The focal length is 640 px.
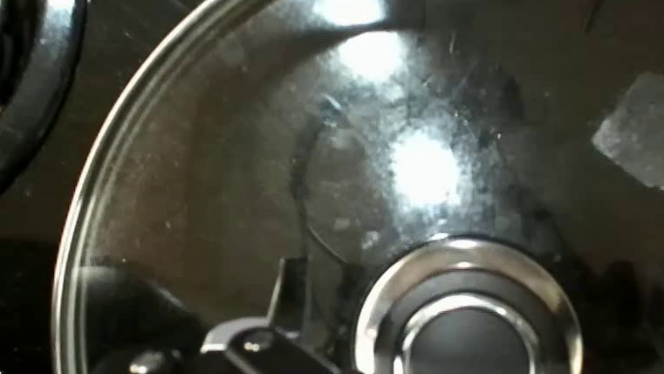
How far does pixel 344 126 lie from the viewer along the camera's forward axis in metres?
0.209

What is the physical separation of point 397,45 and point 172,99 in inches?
2.97

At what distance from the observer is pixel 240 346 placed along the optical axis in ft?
0.373

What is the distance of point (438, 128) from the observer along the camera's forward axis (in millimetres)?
203

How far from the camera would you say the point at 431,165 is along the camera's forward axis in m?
0.203

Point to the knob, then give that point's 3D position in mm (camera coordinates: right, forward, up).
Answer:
(468, 360), at (37, 167, -46)

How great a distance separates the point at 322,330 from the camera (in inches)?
8.05

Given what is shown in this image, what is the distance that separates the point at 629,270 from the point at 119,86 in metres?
0.178

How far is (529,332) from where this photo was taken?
0.166m

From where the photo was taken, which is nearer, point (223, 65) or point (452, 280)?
point (452, 280)

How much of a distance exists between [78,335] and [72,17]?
108 mm

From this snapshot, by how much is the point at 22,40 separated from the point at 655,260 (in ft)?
0.721

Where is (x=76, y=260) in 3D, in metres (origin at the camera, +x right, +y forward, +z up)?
(-0.084, 0.214, -0.024)

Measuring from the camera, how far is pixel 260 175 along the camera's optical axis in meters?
0.213

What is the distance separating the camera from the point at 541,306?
0.169 meters

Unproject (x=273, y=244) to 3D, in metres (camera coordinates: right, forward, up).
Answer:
(-0.019, 0.211, -0.019)

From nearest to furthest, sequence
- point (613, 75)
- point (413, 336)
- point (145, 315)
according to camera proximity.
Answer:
1. point (413, 336)
2. point (613, 75)
3. point (145, 315)

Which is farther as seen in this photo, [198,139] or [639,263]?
[198,139]
